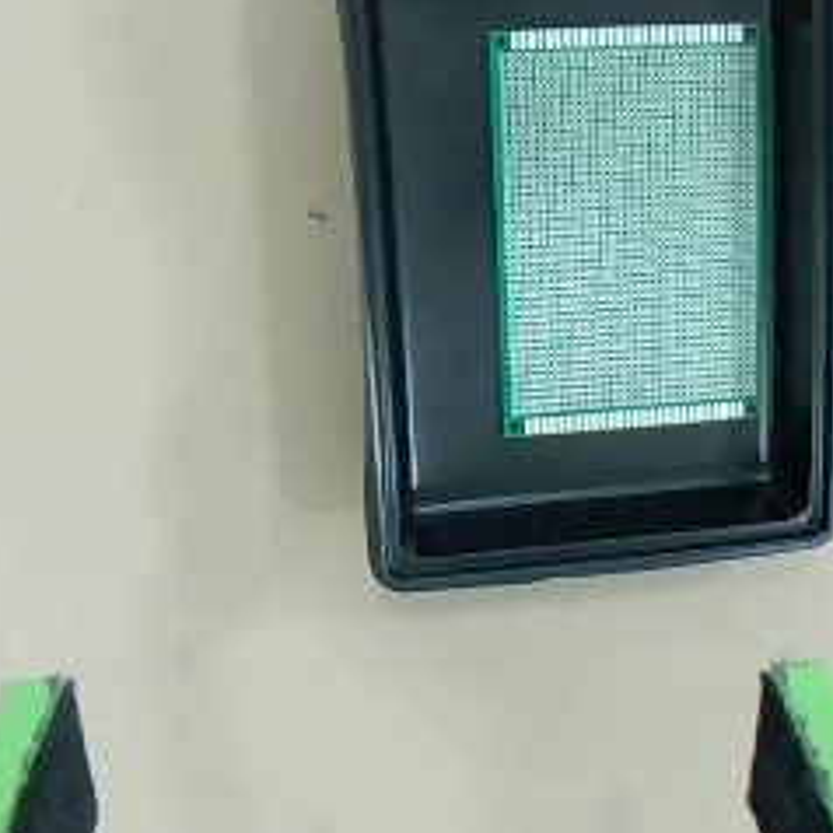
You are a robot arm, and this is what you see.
Before the grasp: does the green board at pixel (624, 127) fit within a 110 millimetres grip aperture? Answer yes or no. Yes
Depth estimate for the green board at pixel (624, 127), please. Roughly is fine. Don't use digits. Three hundred fifty-three millimetres
I need the length of the green board at pixel (624, 127). Roughly is fine. Don't use digits. One hundred nineteen millimetres
